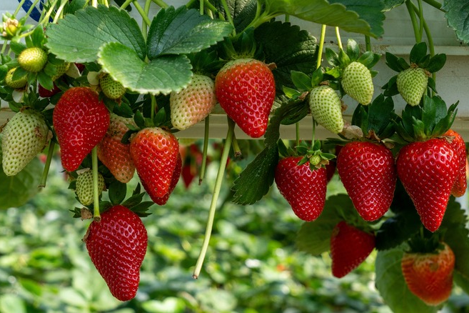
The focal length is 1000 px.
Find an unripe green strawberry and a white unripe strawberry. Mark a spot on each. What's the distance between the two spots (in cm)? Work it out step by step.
Unripe green strawberry: at (23, 140), depth ~ 51.3 cm
White unripe strawberry: at (193, 102), depth ~ 50.3 cm
Gap in the image plane ~ 8.9 cm
Depth gap = 51.3 - 50.3 = 1.0 cm
Total distance = sqrt(gap in the image plane**2 + depth gap**2) = sqrt(8.9**2 + 1.0**2) = 9.0 cm
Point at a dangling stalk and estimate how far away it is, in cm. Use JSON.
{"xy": [215, 197], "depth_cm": 50.1}
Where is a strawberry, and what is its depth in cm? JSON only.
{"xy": [118, 249], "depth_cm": 54.4}
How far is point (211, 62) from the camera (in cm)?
52.0
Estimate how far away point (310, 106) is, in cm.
51.9
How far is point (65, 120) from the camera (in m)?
0.51
